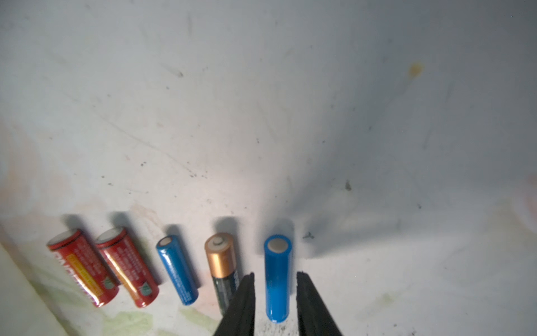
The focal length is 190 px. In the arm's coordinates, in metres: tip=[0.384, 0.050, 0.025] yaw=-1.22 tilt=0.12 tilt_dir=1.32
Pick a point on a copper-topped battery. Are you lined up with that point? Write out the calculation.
Copper-topped battery: pixel (221, 261)
Where the gripper would land: (270, 277)
Gap right in the picture ~ -0.023 m
Gap up in the picture ~ 0.009 m
Picture right, in the arm's axes = (cos(yaw), sin(yaw)) = (cos(-1.22), sin(-1.22)) = (0.344, -0.939)
Picture up, in the arm's axes = (-sin(yaw), cos(yaw)) = (0.939, 0.344)
Move = gap right * picture right + gap up * picture up = -0.023 * (0.344, -0.939) + 0.009 * (0.939, 0.344) = (0.001, 0.025) m
New position = tip + move = (0.384, 0.050) + (0.001, 0.025) = (0.385, 0.075) m
Distance to move = sqrt(0.001**2 + 0.025**2) = 0.025 m
Lined up (within 0.02 m)? 0.025 >= 0.02, so no
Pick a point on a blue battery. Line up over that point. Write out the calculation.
Blue battery: pixel (277, 279)
Where the gripper would land: (270, 277)
Gap right in the picture ~ 0.004 m
Gap up in the picture ~ 0.000 m
Picture right, in the arm's axes = (cos(yaw), sin(yaw)) = (cos(-1.22), sin(-1.22)) = (0.344, -0.939)
Picture up, in the arm's axes = (-sin(yaw), cos(yaw)) = (0.939, 0.344)
Move = gap right * picture right + gap up * picture up = 0.004 * (0.344, -0.939) + 0.000 * (0.939, 0.344) = (0.001, -0.004) m
New position = tip + move = (0.384, 0.050) + (0.001, -0.004) = (0.385, 0.046) m
Distance to move = sqrt(0.001**2 + (-0.004)**2) = 0.004 m
Already lined up (within 0.02 m)? 0.004 < 0.02, so yes
